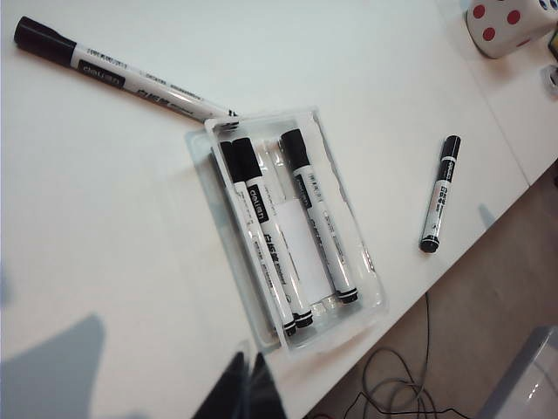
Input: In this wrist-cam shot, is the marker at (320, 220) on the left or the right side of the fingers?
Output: right
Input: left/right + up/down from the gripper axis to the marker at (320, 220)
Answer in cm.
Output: right: 3.4 centimetres, then down: 7.7 centimetres
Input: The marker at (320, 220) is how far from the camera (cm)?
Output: 30.8 centimetres
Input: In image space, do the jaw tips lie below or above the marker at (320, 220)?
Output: below
